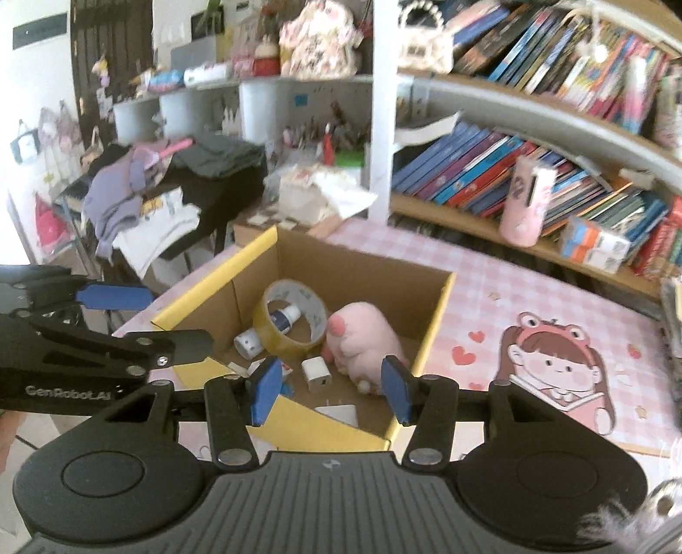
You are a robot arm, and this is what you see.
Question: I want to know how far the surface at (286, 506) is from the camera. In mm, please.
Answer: 41 millimeters

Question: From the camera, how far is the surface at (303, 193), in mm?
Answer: 534 millimeters

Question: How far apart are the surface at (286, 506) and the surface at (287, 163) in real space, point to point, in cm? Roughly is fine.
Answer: 86 centimeters

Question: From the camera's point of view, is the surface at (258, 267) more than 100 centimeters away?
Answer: No

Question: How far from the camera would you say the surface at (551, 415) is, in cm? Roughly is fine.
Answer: 6 centimeters

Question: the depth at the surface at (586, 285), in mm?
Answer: 615 millimeters

